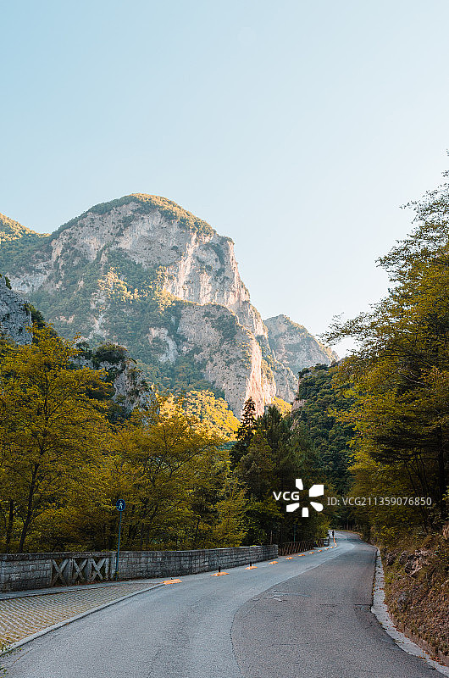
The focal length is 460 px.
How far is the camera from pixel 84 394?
17.2 meters

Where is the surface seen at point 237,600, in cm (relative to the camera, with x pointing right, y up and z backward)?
(36, -707, -1232)

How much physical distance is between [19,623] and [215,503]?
21.4 meters

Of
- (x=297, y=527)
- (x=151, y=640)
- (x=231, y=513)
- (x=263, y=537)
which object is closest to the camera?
(x=151, y=640)

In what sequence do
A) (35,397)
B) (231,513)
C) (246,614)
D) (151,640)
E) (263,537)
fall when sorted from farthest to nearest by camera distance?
(263,537), (231,513), (35,397), (246,614), (151,640)

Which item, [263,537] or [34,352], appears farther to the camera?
[263,537]

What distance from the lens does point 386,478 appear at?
58.0 ft

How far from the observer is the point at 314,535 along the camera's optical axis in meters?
54.3

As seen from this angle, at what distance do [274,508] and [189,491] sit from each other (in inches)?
695

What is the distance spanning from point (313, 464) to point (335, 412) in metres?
38.1

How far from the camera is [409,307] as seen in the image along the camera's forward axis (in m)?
14.4

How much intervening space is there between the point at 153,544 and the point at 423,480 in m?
14.6

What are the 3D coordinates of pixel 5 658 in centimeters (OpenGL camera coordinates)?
(-301, -438, -626)

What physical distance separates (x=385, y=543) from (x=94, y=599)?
18291 mm

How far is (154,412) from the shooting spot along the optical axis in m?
23.5

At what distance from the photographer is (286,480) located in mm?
42125

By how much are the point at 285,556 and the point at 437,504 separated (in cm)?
2689

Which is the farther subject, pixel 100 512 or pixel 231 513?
pixel 231 513

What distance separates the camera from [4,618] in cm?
898

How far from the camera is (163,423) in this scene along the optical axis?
22312 mm

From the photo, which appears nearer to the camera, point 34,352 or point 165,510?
point 34,352

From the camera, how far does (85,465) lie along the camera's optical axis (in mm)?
16094

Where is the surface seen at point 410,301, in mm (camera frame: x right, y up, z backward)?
(5428, 1100, -13289)
